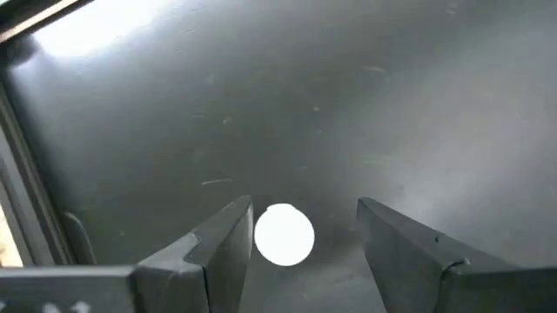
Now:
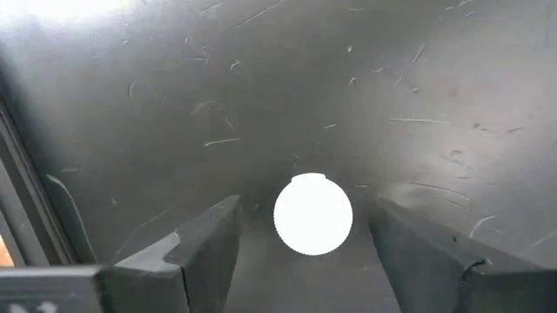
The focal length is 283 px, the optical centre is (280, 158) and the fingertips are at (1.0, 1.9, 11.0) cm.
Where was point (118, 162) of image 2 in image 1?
[126, 199]
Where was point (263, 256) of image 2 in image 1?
[255, 272]
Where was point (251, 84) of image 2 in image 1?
[238, 136]
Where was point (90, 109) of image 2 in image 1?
[103, 154]
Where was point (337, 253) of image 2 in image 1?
[308, 267]
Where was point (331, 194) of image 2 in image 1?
[296, 217]
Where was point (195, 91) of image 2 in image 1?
[193, 141]
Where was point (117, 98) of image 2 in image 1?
[128, 146]
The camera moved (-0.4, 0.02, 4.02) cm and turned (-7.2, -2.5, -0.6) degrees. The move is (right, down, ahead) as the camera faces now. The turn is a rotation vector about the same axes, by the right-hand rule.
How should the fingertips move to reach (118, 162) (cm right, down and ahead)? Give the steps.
Same point in image 1: (126, 199)
Lens distortion: small
Corrected for the turn = (126, 199) rotated by (7.2, 2.5, 0.6) degrees = (143, 161)
Disparity in x = 143 - 118 = 25 px
Pixels from centre = 143 - 280 = -137 px
Depth = (focal length × move right - pixels from centre × move ahead) / disparity = (283 × (-0.4) - (-137) × 4.02) / 25 = (-113.2 - (-550.74)) / 25 = 437.54 / 25 = 17.5 cm
Right of the camera = (x - centre x) × depth / focal length = (118 - 280) × 17.5 / 283 = -10.0 cm
Down from the camera = (y - centre y) × depth / focal length = (162 - 158) × 17.5 / 283 = 0.2 cm
Offset = (right, down, depth) - fingertips = (-10.0, 0.2, 17.5) - (1.0, 1.9, 11.0) = (-11.0, -1.7, 6.5) cm
Between the fingers? no
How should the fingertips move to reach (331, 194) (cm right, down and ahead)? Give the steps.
Same point in image 1: (296, 217)
Lens distortion: small
Corrected for the turn = (296, 217) rotated by (7.2, 2.5, 0.6) degrees = (308, 181)
Disparity in x = 308 - 331 = -23 px
Pixels from centre = 308 - 280 = 28 px
Depth = (focal length × move right - pixels from centre × move ahead) / disparity = (283 × (-0.4) - 28 × 4.02) / (-23) = (-113.2 - 112.56) / (-23) = -225.76 / (-23) = 9.8 cm
Right of the camera = (x - centre x) × depth / focal length = (331 - 280) × 9.8 / 283 = 1.8 cm
Down from the camera = (y - centre y) × depth / focal length = (194 - 158) × 9.8 / 283 = 1.2 cm
Offset = (right, down, depth) - fingertips = (1.8, 1.2, 9.8) - (1.0, 1.9, 11.0) = (0.8, -0.7, -1.2) cm
Between the fingers? maybe
